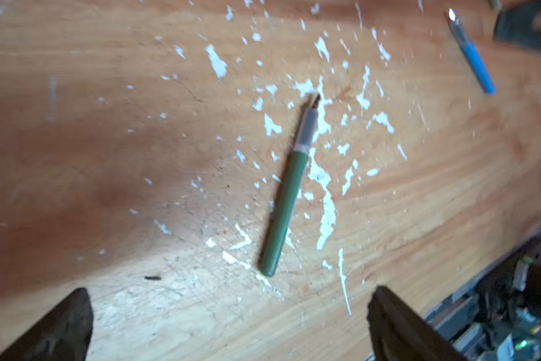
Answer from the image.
Were both items moved onto the same ray from the camera without changing their distances, which would be the occluded one, the green pen seen at [292, 181] or the blue pen seen at [467, 46]?
A: the blue pen B: the green pen
A
Ranked by vertical place in the image, with rank 1 nearest the top edge, which of the blue pen seen at [467, 46] or the green pen seen at [292, 181] has the higher-numbered rank?
A: the blue pen B: the green pen
B
Slicing the image top to bottom at a point between the blue pen seen at [467, 46] and the green pen seen at [292, 181], would the green pen seen at [292, 181] be in the left or right half?
A: left B: right
A
Moving the center of a region of interest from the green pen seen at [292, 181] over to the blue pen seen at [467, 46], is the horizontal move to the right or left?
A: right B: left
A
Pulled directly away from the camera, would the blue pen seen at [467, 46] lead the way ahead of the green pen seen at [292, 181]?
A: yes B: no
A
